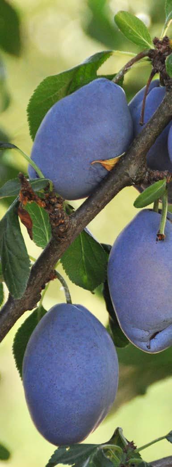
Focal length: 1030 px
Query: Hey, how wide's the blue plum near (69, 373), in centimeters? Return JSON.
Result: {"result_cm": 3.0}
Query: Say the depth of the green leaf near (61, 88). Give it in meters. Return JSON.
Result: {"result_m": 0.343}
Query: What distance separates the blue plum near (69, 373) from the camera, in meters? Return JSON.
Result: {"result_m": 0.329}
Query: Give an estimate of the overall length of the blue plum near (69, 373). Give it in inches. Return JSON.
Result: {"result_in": 1.8}
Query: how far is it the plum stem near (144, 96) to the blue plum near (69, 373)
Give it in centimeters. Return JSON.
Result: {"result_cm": 9.1}
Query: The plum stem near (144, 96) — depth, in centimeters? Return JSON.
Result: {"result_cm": 31.9}
